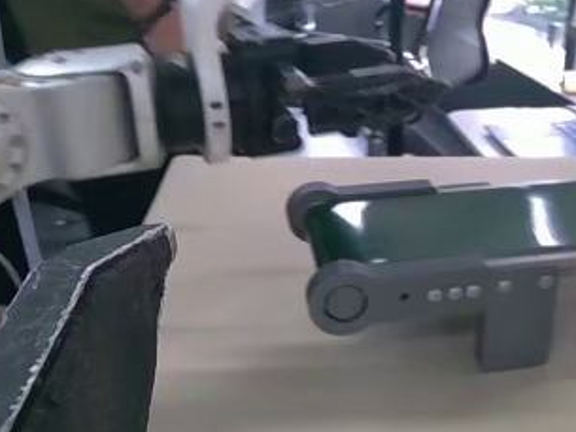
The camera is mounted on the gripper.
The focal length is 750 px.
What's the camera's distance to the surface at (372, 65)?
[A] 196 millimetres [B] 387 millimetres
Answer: [B]
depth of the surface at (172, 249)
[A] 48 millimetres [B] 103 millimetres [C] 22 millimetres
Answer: [B]
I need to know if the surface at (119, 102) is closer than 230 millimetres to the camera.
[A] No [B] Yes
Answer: [A]
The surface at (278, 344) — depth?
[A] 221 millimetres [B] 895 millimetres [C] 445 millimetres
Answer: [C]
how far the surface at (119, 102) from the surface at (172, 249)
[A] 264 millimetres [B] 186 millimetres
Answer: [A]
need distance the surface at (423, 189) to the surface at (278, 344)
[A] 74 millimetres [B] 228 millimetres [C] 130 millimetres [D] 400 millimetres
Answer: [C]
